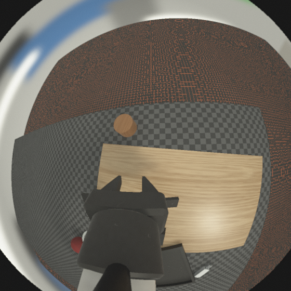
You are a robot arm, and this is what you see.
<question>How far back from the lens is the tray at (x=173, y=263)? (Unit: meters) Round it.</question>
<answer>0.15 m</answer>
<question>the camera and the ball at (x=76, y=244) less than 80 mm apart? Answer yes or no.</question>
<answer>No</answer>
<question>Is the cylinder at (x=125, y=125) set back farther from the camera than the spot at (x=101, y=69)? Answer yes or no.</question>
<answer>No</answer>
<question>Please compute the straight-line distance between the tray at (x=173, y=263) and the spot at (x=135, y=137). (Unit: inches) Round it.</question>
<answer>13 in</answer>
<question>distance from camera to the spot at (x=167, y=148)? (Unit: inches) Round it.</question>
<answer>9 in</answer>
